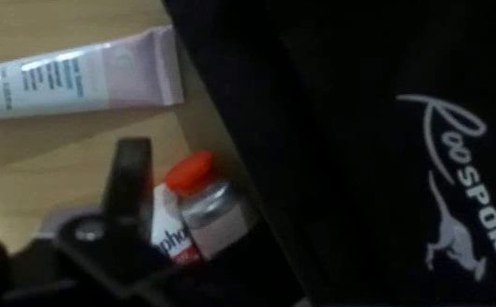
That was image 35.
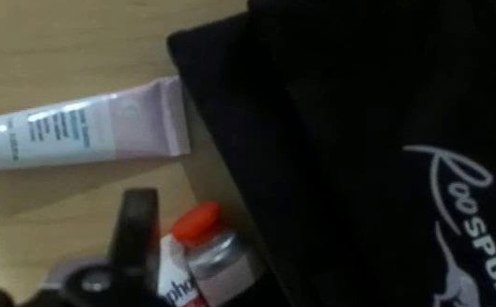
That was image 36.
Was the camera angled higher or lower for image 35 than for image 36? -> Lower
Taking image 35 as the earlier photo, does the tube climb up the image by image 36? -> No
